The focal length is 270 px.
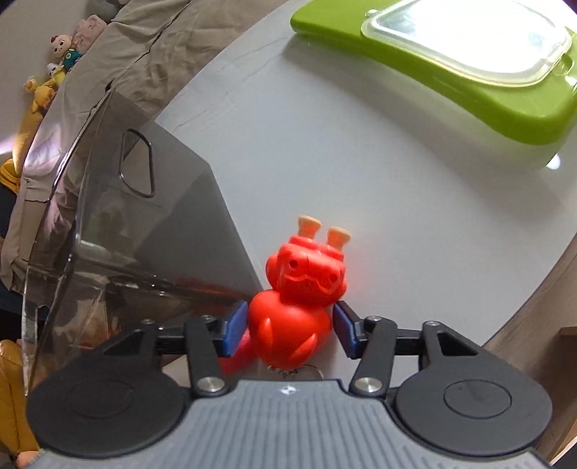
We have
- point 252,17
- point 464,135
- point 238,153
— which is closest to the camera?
point 464,135

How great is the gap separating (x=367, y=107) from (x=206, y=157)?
0.632 feet

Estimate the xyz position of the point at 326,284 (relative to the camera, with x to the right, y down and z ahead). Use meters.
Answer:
(0.017, 0.018, 0.124)

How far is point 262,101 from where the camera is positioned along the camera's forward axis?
0.914ft

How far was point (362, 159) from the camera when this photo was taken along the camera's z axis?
0.627 feet

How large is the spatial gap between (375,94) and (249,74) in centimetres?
20.8

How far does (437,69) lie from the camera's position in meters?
0.145

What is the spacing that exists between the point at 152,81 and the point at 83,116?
2.605 ft

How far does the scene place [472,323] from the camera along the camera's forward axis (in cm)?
12.4

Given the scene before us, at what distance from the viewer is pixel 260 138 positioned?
10.12 inches

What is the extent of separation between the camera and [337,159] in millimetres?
202

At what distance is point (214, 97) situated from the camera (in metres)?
0.347

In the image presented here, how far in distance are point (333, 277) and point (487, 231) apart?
0.343 ft

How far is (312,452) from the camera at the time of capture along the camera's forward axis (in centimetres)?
4.0

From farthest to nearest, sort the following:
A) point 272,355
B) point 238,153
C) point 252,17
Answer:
1. point 252,17
2. point 238,153
3. point 272,355

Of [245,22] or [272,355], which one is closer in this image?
[272,355]

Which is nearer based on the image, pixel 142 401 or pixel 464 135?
pixel 142 401

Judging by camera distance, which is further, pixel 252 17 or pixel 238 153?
pixel 252 17

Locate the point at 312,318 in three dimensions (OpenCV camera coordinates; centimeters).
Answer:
(1.1, 3.3, 12.1)

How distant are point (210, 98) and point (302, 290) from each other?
35.8 cm

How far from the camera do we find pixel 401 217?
0.541ft

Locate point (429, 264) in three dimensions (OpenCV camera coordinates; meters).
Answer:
(0.085, 0.011, 0.148)
